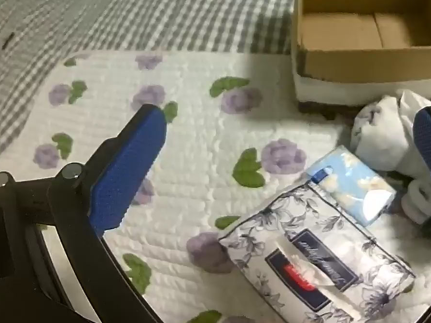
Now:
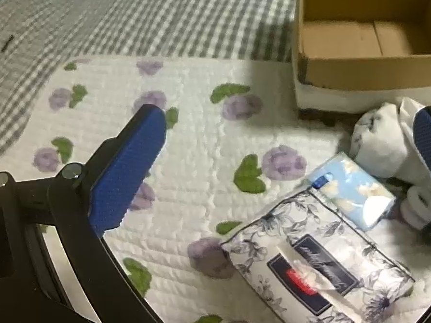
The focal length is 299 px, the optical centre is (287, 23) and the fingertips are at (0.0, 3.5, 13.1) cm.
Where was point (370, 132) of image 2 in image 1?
[370, 125]
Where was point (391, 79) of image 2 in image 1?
[391, 71]
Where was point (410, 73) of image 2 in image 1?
[411, 65]
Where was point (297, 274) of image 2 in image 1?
[295, 269]
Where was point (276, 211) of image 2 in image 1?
[274, 205]
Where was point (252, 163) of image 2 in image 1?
[251, 156]
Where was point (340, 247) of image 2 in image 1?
[339, 242]
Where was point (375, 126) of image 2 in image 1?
[375, 119]
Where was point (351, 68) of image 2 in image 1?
[351, 60]
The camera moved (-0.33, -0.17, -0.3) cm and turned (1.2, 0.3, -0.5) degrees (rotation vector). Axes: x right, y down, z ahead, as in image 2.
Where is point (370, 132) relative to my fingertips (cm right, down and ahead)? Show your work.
Match in image 1: (370, 125)
Lens distortion: too large to triangulate
Depth ~ 26.0 cm
Right of the camera ~ 7.8 cm
Down from the camera ~ 10.3 cm
Offset = (right, down, depth) - fingertips = (7.8, 10.3, 26.0) - (0.0, 3.5, 13.1) = (7.8, 6.8, 12.9) cm
Between the fingers? no
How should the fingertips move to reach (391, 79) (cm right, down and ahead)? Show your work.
Match in image 1: (391, 71)
Lens distortion: small
Corrected for the turn = (391, 71) rotated by (-1.2, -0.3, 0.5) degrees = (389, 78)
Parallax in x = 389 - 391 = -2 px, too small to triangulate
Depth ~ 28.0 cm
Right of the camera ~ 10.2 cm
Down from the camera ~ 5.6 cm
Offset = (right, down, depth) - fingertips = (10.2, 5.6, 28.0) - (0.0, 3.5, 13.1) = (10.2, 2.1, 14.9) cm
Between the fingers? no
